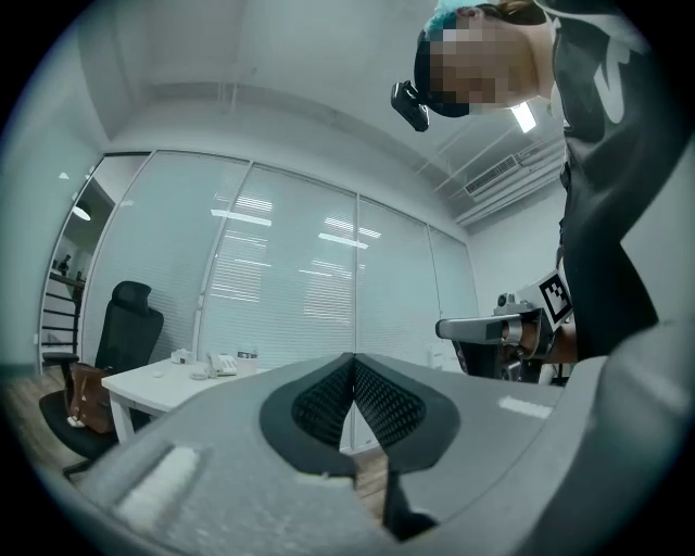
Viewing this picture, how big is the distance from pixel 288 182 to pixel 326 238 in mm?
639

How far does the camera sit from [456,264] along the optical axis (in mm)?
2207

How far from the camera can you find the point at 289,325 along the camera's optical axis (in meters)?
1.054

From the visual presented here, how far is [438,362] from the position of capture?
1490 millimetres

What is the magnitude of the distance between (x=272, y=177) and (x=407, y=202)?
165.3 centimetres

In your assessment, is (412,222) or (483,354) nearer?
(483,354)

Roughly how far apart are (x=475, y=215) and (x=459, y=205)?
47.6 centimetres

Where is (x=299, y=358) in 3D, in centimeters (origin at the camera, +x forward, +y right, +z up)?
(102.0, -34.5, -56.3)

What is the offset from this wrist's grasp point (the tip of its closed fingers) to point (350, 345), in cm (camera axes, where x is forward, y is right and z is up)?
(108.9, -0.6, -48.1)

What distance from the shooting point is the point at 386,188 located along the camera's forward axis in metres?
1.880

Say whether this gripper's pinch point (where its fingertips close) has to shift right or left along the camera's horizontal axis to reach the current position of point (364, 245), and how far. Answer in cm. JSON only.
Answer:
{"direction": "right", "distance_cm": 12.6}

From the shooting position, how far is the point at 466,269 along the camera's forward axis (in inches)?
91.61

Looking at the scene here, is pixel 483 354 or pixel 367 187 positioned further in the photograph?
pixel 367 187

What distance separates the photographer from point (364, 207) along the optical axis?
1.631 metres

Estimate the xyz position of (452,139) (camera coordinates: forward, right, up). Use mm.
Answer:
(1675, 1440, 1931)

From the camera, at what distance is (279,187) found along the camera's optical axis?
126.4 centimetres

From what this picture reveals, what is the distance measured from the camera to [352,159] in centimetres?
176.6

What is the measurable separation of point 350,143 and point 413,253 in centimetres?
167.7

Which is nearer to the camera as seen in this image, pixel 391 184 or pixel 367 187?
pixel 367 187

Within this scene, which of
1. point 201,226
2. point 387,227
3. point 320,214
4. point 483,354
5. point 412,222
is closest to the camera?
point 483,354

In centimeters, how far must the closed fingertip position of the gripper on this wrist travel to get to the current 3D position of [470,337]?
13.9

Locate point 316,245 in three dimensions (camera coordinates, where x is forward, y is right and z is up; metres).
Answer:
(1.287, -0.268, 0.245)

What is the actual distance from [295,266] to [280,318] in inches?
15.35

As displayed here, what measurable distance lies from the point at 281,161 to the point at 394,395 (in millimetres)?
1842

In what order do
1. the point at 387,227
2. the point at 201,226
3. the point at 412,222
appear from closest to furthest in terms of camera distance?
the point at 201,226 < the point at 387,227 < the point at 412,222

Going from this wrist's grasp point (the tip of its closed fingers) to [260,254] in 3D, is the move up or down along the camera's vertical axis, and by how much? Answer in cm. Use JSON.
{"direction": "up", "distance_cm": 20.9}

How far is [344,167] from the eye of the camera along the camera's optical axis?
5.447 feet
